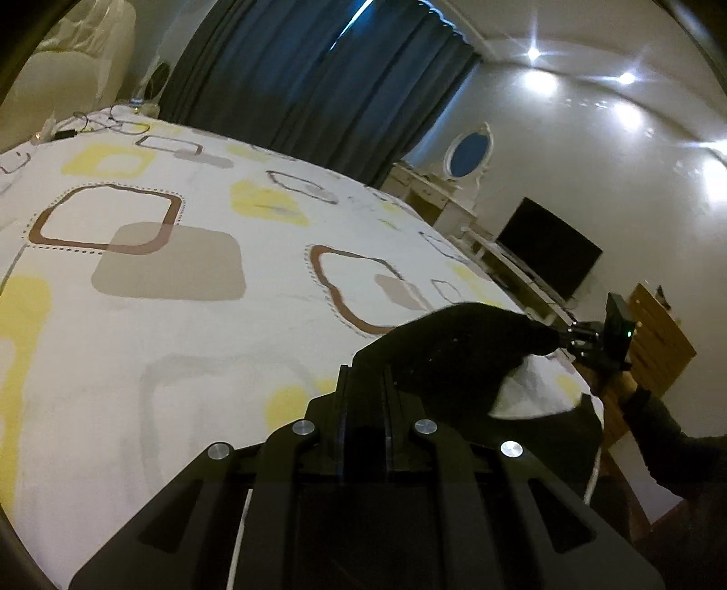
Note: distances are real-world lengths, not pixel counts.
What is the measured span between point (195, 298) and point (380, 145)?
321.1 cm

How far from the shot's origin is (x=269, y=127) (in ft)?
7.319

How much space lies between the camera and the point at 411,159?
3.100 m

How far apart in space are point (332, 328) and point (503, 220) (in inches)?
99.60

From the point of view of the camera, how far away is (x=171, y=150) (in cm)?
57.8

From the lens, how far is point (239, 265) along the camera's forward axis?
1.132 ft

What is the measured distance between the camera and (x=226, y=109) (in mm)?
1905

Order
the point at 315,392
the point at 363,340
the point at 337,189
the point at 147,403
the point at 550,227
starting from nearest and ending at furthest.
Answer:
the point at 147,403 < the point at 315,392 < the point at 363,340 < the point at 337,189 < the point at 550,227

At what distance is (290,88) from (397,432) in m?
2.982

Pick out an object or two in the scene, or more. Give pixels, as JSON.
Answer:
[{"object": "black pants", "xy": [455, 350]}, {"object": "dark sleeve", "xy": [673, 449]}]

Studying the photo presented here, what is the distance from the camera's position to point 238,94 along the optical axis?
6.081 ft

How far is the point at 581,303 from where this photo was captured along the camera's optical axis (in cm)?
168.1

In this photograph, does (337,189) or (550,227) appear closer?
(337,189)

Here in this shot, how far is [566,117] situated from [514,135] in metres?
0.654

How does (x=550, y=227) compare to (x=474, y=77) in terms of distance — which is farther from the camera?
(x=474, y=77)

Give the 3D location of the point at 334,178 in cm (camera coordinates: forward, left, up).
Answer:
(130.3, 16.3, 62.7)

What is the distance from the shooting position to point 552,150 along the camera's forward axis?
1.905 meters

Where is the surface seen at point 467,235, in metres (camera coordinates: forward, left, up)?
(2.384, -0.928, 0.618)
